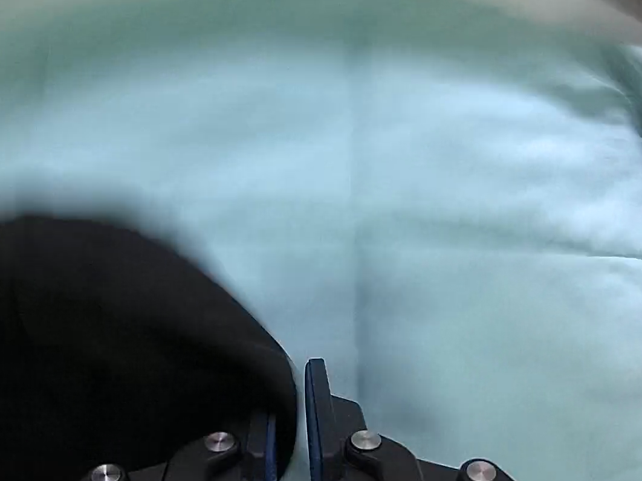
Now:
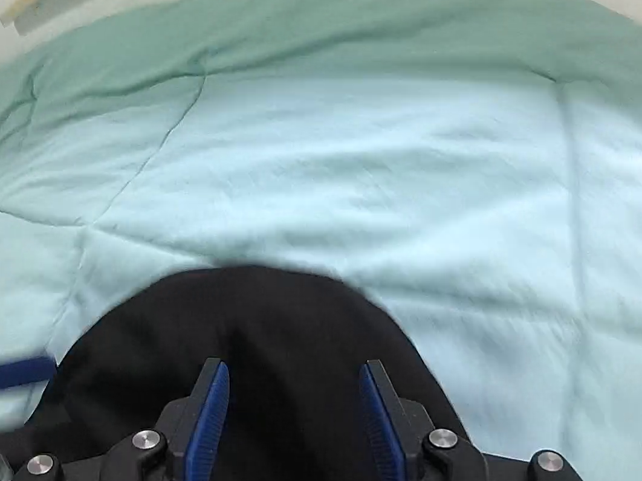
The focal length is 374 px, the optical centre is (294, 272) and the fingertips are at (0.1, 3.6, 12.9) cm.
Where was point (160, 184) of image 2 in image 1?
[3, 150]
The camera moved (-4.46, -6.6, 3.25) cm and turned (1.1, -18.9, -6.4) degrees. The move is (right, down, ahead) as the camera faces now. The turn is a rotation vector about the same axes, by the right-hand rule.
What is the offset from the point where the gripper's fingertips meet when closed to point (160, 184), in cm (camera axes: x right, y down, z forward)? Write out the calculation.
Match in image 1: (3, 150)
Lens distortion: too large to triangulate
Estimated depth ~ 30.2 cm
Right of the camera ~ -11.6 cm
Down from the camera ~ -7.6 cm
From the fingertips = (right, down, depth) - fingertips = (-11.6, -7.6, 30.2) - (0.1, 3.6, 12.9) = (-11.7, -11.2, 17.3) cm
If I closed now, would that point be between the fingertips? no
